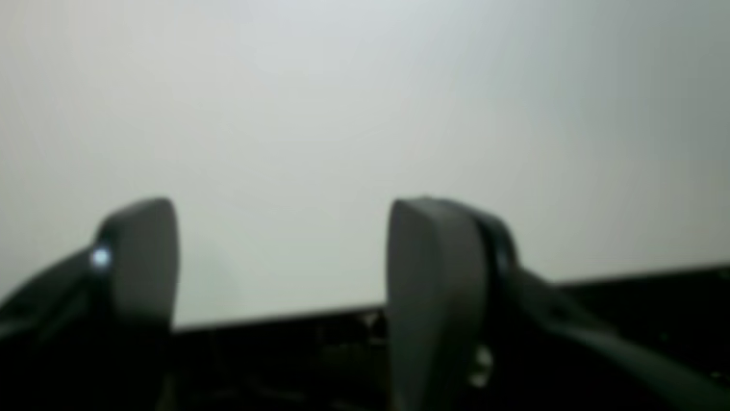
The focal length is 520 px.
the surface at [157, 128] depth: 18 cm
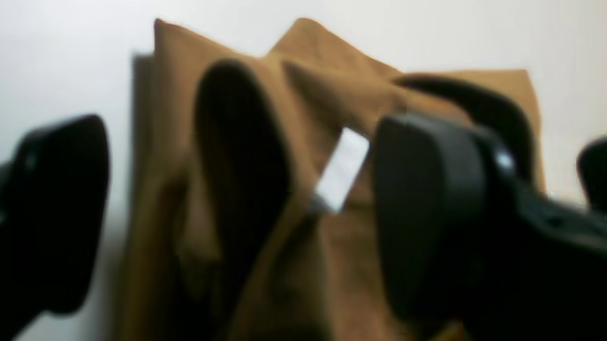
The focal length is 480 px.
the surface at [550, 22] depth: 42 cm
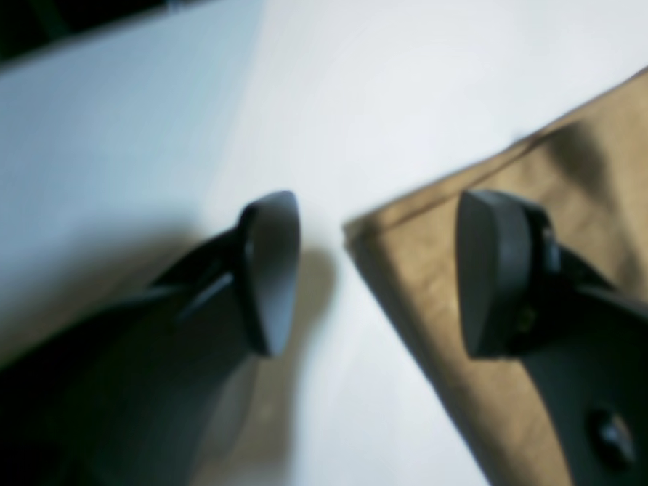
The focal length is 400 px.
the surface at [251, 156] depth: 17 cm
